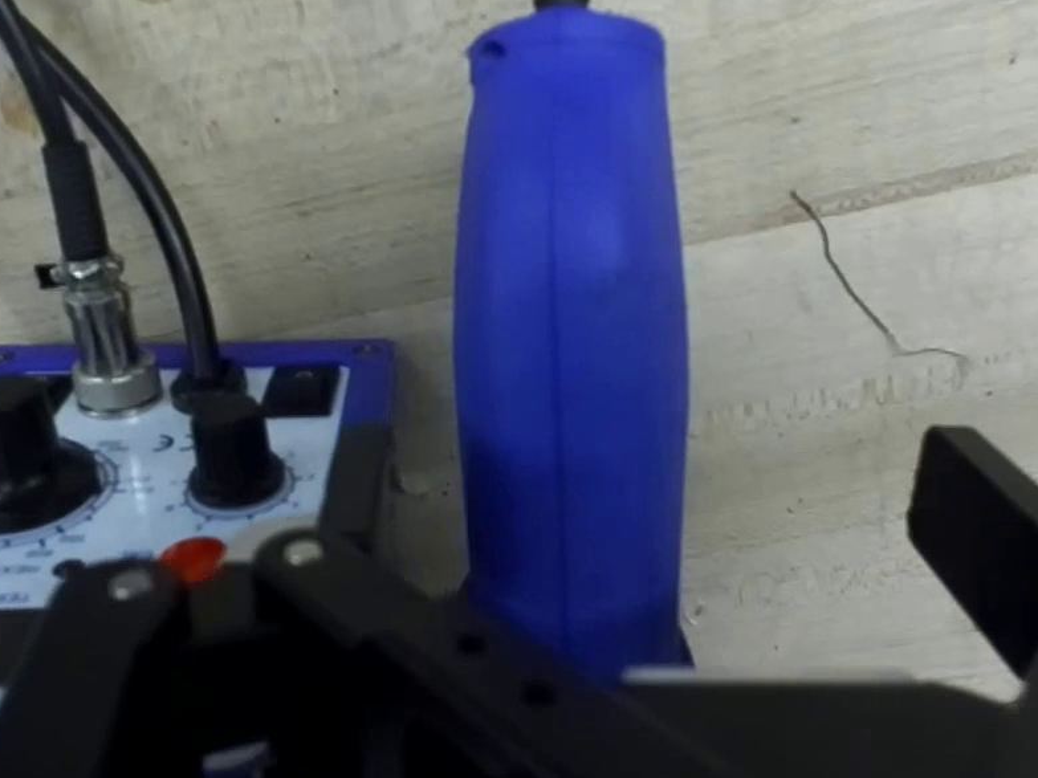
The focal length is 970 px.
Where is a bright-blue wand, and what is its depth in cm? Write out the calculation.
Location: (568, 305)
Endpoints: (455, 280), (685, 278)
Size in pixels = √((685 − 455)² + (280 − 278)²) = 230 px
Physical size ≈ 3.5 cm
Depth = focal length × physical size ÷ size in pixels = 970 × 3.5 ÷ 230 = 14.8 cm
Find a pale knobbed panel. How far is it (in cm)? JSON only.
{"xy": [137, 465], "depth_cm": 19.0}
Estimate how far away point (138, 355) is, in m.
0.21
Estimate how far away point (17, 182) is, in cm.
22.3
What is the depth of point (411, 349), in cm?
24.3
